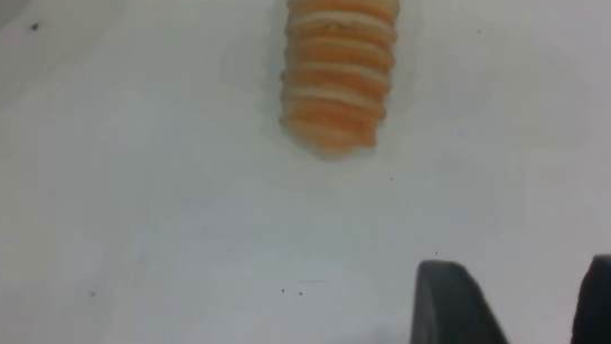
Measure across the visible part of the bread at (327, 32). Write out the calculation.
Physical span ≈ 6.1 cm
Endpoints: (287, 29), (395, 38)
Span in the image = √((395 - 287)² + (38 - 29)²) = 108 px
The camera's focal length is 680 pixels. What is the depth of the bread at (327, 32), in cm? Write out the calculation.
Distance = focal length × physical span / span in the image = 680 × 6.1 / 108 = 38.4 cm
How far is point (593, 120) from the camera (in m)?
0.394
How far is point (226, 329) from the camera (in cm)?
37.0
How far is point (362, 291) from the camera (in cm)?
37.2
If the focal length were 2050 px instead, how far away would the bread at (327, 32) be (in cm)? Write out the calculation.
Distance = focal length × physical span / span in the image = 2050 × 6.1 / 108 = 115.8 cm
